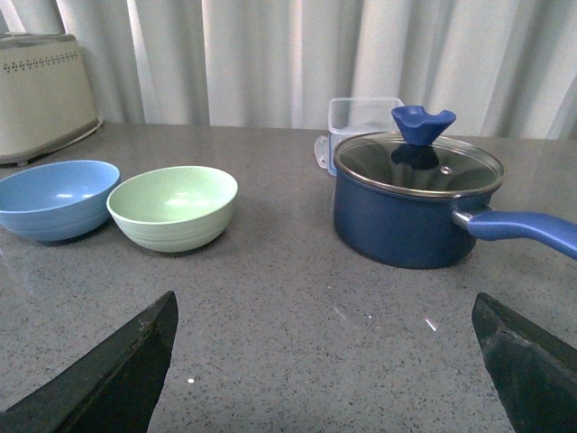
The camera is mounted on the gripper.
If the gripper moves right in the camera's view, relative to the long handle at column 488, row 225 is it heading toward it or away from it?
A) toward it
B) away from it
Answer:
A
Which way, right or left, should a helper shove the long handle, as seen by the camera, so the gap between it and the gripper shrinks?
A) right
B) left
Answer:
B
